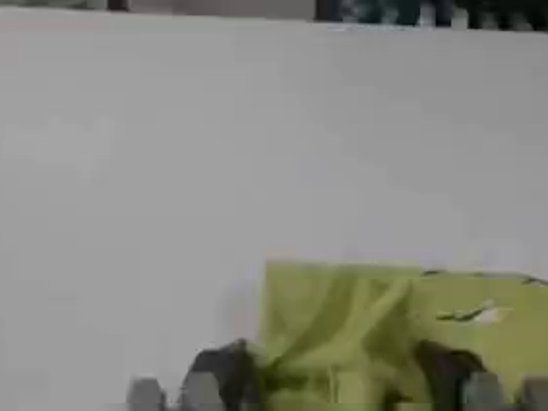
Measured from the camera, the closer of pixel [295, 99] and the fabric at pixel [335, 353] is the fabric at pixel [335, 353].
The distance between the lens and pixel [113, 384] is 223 mm.
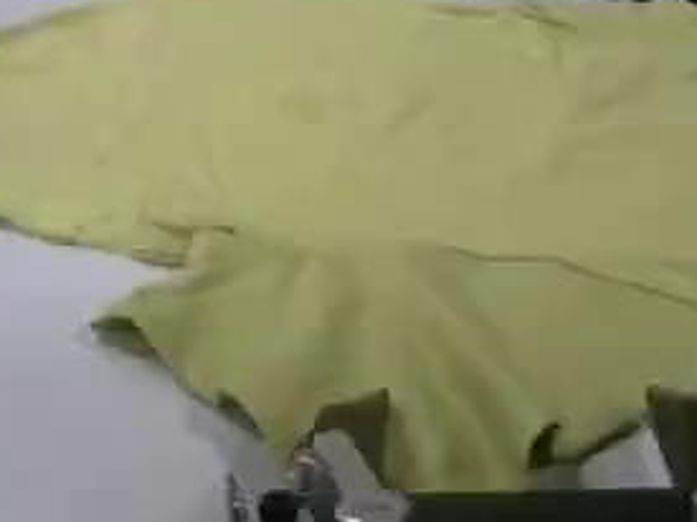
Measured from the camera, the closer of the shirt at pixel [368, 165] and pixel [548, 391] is pixel [548, 391].
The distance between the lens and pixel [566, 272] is 295 mm.
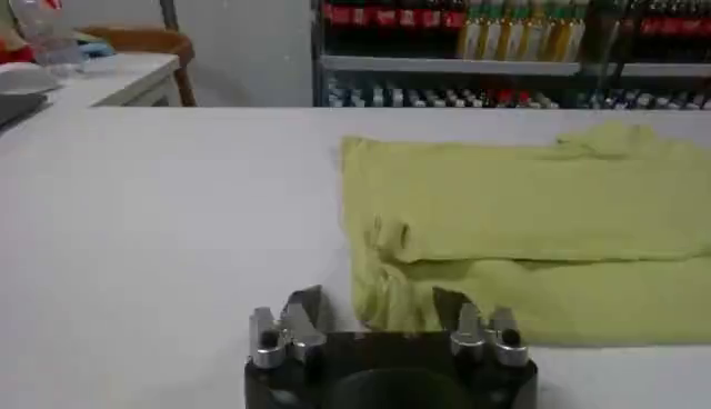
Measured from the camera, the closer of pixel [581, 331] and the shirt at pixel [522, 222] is pixel [581, 331].
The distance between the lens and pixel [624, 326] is 219 mm.
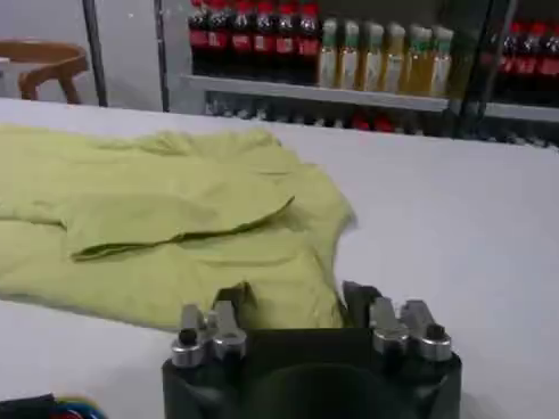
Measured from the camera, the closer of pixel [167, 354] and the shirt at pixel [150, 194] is pixel [167, 354].
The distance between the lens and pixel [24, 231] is 288 mm.
